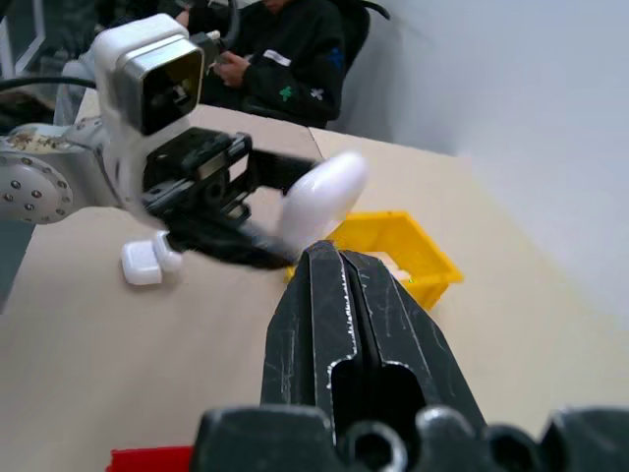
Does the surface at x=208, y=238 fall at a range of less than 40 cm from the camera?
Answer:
Yes
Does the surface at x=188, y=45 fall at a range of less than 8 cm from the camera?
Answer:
No
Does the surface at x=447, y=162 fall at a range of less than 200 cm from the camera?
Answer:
Yes
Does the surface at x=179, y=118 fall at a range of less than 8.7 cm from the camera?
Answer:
No
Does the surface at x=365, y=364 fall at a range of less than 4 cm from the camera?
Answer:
No
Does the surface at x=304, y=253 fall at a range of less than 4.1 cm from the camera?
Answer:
No
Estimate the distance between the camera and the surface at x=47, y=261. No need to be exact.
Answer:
Looks like 35 cm.
